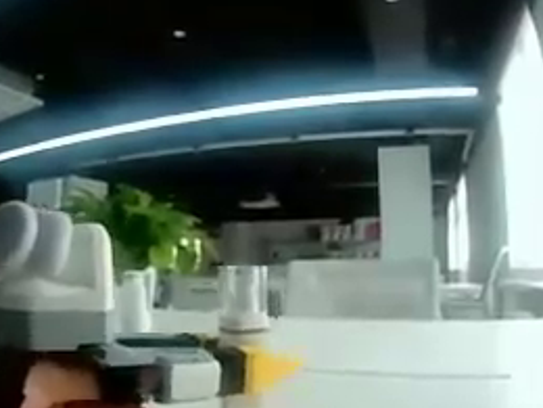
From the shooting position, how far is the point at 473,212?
4.945m

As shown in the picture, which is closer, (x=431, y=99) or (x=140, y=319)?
(x=140, y=319)

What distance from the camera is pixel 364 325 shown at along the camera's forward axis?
1.017 m

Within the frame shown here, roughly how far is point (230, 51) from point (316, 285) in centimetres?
260.8

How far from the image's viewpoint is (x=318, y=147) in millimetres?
5444

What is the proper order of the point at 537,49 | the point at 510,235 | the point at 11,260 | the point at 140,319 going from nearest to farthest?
the point at 11,260 < the point at 140,319 < the point at 537,49 < the point at 510,235

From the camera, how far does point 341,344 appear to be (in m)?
0.745

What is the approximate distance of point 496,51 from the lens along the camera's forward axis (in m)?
3.284

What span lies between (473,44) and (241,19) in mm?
1878

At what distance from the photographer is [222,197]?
5.374 metres

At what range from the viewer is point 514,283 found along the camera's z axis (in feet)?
7.157

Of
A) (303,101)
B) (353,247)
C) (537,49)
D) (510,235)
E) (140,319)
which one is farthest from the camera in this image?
(353,247)

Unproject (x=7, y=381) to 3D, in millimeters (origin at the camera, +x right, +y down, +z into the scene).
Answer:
(-130, 86, 179)

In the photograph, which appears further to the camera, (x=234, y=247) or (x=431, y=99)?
(x=234, y=247)

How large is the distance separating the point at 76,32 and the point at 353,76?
2319 millimetres

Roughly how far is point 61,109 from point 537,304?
13.971 feet

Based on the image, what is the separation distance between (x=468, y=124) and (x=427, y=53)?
5.564ft

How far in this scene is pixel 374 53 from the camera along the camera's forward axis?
3383 millimetres

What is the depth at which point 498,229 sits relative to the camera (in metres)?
3.869

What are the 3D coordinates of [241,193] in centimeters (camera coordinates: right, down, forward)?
(-36.4, -12.7, 538.6)

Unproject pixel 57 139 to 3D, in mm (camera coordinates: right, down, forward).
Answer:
(-2328, -758, 4459)

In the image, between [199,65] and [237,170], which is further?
[237,170]

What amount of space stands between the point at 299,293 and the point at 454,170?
4938 mm
